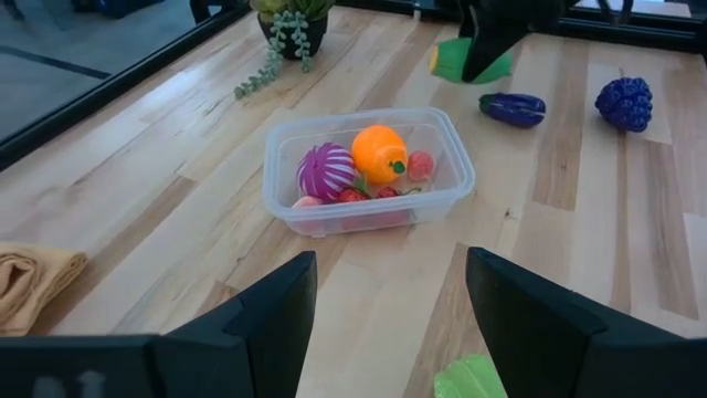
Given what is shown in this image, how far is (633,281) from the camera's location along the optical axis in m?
0.28

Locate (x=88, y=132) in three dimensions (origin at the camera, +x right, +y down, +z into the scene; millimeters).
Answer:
(-335, -89, 443)

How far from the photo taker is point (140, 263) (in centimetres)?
31.2

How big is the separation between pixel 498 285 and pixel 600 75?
52.2 centimetres

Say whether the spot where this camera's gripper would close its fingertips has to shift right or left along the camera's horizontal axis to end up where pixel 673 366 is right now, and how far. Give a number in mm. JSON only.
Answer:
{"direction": "right", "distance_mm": 28}

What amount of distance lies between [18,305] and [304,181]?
23.0 centimetres

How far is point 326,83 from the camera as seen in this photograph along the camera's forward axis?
0.49 meters

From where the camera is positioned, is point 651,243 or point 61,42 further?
point 61,42

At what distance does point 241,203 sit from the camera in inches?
13.92

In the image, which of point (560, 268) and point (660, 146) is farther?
point (660, 146)

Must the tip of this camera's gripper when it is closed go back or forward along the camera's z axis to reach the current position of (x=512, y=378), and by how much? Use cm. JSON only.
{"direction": "back", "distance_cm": 2.9}

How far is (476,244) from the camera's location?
0.31 metres

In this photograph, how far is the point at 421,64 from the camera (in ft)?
1.69

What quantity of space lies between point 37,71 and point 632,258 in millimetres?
3476

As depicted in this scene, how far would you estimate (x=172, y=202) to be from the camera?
1.177 feet

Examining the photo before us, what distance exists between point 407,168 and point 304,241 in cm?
12.1

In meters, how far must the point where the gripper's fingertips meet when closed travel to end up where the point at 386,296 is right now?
0.18

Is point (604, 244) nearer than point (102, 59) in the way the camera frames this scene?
Yes

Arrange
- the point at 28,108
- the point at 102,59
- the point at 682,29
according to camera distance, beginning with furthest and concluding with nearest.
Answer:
1. the point at 102,59
2. the point at 28,108
3. the point at 682,29

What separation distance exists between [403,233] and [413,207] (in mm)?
49

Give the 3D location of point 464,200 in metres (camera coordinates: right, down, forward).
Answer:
(0.103, -0.002, 0.343)

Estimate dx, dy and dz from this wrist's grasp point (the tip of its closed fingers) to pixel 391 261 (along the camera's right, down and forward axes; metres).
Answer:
(0.019, 0.030, 0.193)

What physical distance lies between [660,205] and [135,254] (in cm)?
48.2

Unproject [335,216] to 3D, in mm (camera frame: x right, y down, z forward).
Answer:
(-16, 10, 276)

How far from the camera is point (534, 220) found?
32.4 cm

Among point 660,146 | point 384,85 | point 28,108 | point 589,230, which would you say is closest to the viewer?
point 589,230

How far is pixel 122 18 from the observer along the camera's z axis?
313.0cm
